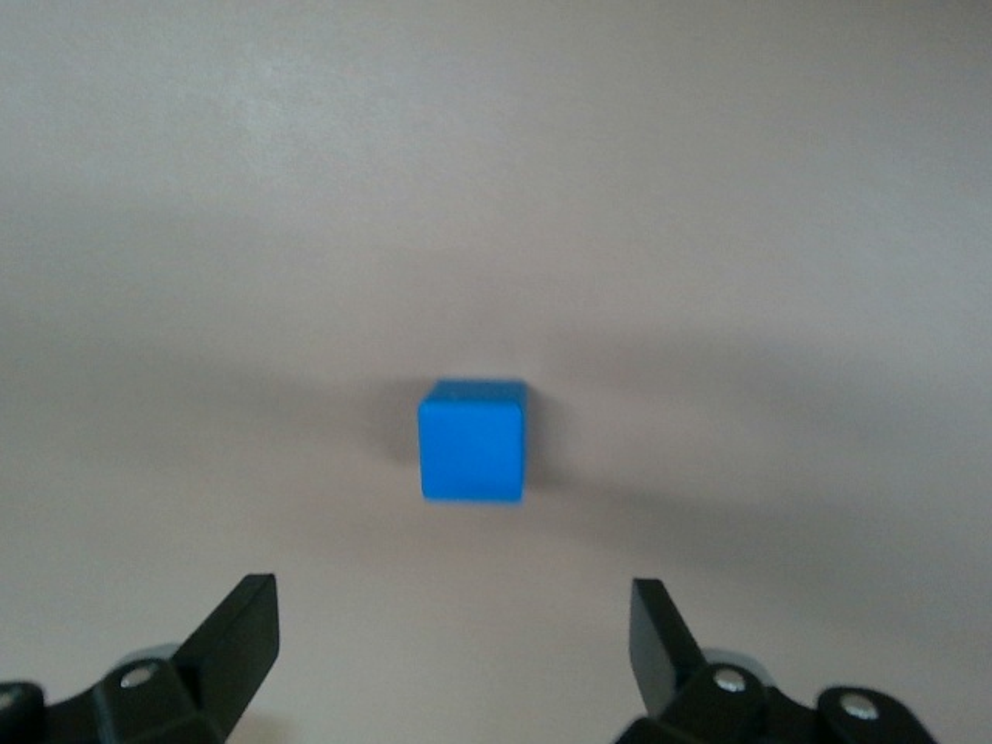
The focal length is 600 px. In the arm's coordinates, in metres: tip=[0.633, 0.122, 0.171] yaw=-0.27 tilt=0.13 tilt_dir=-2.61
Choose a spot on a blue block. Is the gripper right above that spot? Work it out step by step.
Blue block: pixel (473, 440)
Where the gripper would land: (497, 451)
Gap right in the picture ≈ -0.011 m
Gap up in the picture ≈ 0.005 m
Picture right, in the arm's axes = (cos(yaw), sin(yaw)) = (cos(-0.27), sin(-0.27)) = (0.964, -0.267)
Picture up, in the arm's axes = (-sin(yaw), cos(yaw)) = (0.267, 0.964)
Move = gap right × picture right + gap up × picture up = -0.011 × (0.964, -0.267) + 0.005 × (0.267, 0.964) = (-0.009, 0.008) m
Goal = tip + move = (0.633, 0.122) + (-0.009, 0.008) = (0.624, 0.130) m
Length of the move = √((-0.009)² + 0.008²) = 0.012 m
Lined up (within 0.02 m)? 0.012 < 0.02, so yes
